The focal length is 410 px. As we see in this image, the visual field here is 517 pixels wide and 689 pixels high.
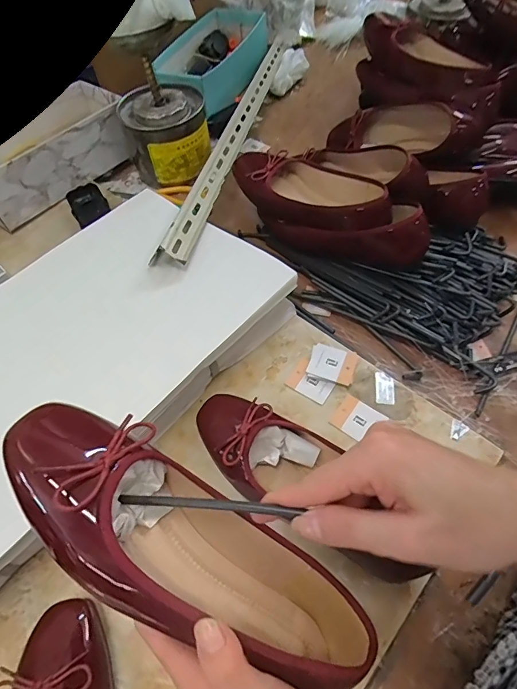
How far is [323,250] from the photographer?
56.2 cm

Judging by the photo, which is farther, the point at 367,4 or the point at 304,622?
the point at 367,4

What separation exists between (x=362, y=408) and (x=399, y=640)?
0.209 m

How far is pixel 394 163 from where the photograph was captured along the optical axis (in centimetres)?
58.7

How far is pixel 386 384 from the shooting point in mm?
464

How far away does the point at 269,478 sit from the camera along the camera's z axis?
1.347 feet

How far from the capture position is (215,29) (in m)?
0.850

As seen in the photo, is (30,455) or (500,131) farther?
(500,131)

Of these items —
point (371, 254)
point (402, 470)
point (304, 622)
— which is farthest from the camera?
point (371, 254)

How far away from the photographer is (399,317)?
0.502 m

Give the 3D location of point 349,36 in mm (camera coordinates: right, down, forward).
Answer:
(202, -680, 896)

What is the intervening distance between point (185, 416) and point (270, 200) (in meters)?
0.315

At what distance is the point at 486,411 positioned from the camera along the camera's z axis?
1.468 ft

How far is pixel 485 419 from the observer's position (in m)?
0.439

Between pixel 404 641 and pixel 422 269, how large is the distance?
401 mm

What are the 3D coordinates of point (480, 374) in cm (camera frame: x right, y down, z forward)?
(25.5, 3.4, 46.8)

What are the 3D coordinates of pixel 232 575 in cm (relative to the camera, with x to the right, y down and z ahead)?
(-1.7, 15.3, 26.9)

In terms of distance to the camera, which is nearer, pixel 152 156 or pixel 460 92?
pixel 460 92

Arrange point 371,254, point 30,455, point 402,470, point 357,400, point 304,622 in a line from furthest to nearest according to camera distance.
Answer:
point 371,254, point 357,400, point 304,622, point 30,455, point 402,470

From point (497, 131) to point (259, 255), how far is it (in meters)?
0.441

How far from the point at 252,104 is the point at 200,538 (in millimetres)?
704

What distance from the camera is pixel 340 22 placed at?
3.023ft

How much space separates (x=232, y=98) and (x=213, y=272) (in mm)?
528
